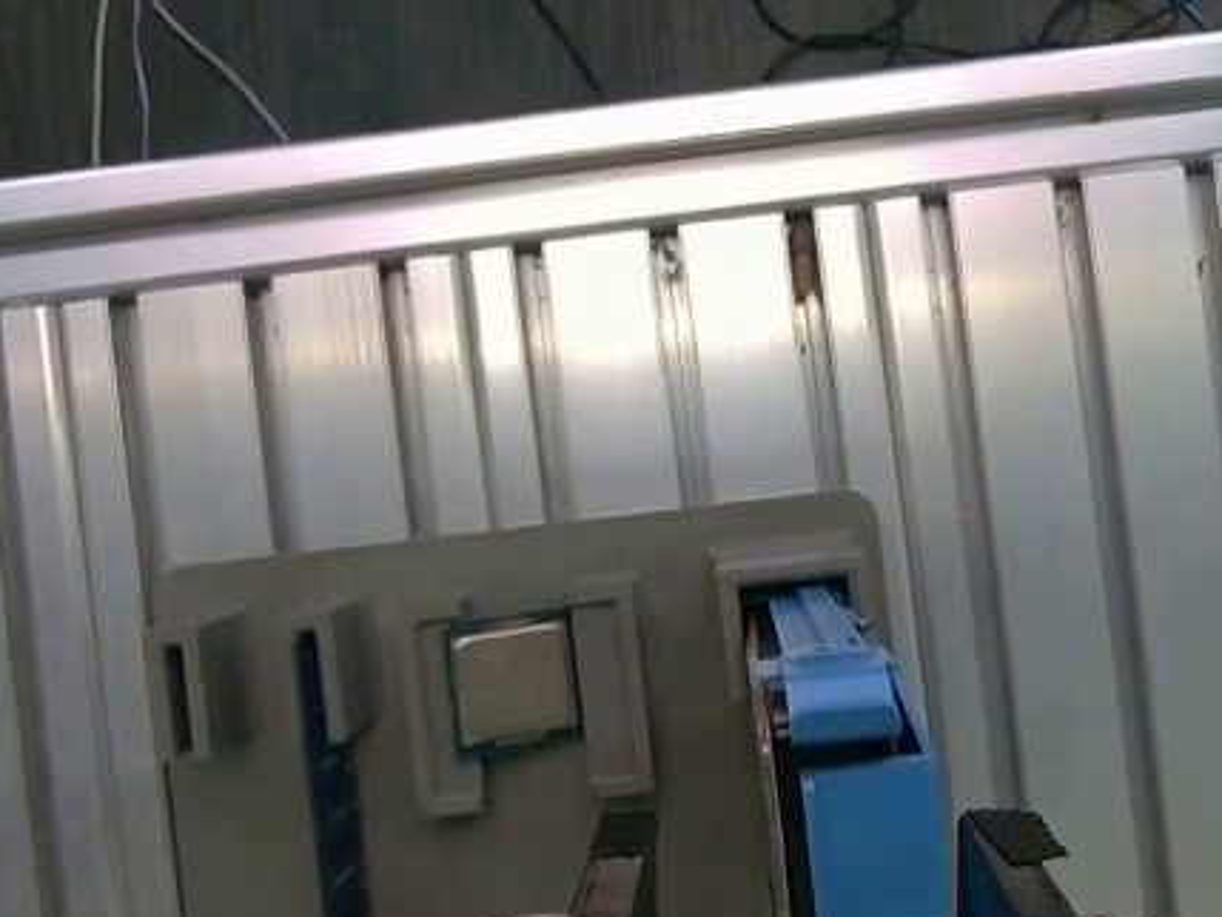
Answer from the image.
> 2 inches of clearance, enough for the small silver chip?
Yes
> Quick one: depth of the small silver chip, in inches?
Roughly 12.2 inches from the viewpoint.
